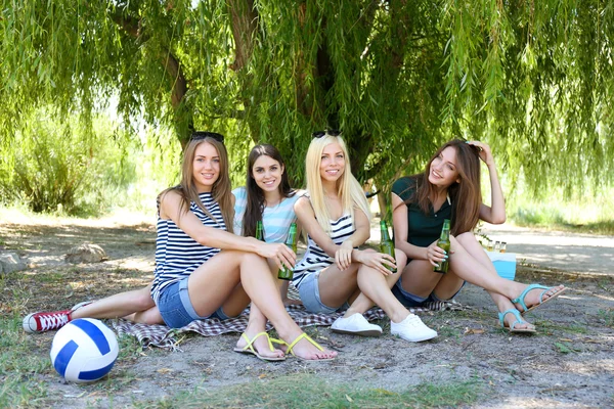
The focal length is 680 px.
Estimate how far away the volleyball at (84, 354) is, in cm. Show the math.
Endpoints: (50, 351), (118, 351)
Physical span ≈ 26.2 cm
Span in the image = 118 - 50 = 68 px
Distance from the camera = focal length × physical span / span in the image = 680 × 26.2 / 68 = 262.0 cm
